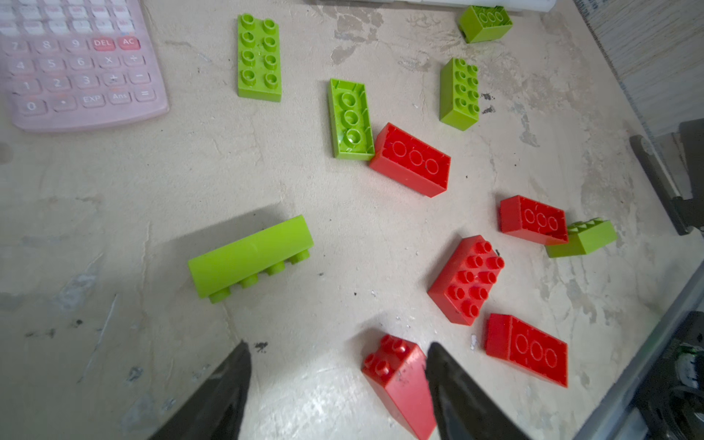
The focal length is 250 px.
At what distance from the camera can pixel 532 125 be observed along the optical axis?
30.9 centimetres

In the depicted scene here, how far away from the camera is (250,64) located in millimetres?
184

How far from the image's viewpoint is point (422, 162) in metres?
0.202

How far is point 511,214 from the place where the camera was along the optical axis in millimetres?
235

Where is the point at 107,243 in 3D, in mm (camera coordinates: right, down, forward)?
(-130, 17, 139)

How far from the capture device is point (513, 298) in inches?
8.99

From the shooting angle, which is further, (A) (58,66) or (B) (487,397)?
(A) (58,66)

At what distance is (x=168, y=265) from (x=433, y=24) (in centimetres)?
35.0

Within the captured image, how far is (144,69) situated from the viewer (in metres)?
0.157

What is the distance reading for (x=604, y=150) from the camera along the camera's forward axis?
35.4cm

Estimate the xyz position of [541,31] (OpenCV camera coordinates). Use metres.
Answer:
(0.314, -0.260, 0.379)

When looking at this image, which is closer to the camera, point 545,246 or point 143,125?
point 143,125

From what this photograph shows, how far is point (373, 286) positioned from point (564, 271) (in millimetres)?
227

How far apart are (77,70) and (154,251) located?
10.9cm

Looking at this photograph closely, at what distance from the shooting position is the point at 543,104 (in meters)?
0.330

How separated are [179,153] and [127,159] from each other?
2.8cm

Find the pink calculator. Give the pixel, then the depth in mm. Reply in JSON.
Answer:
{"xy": [76, 64], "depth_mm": 144}

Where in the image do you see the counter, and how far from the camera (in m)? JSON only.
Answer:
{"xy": [114, 228], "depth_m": 0.141}
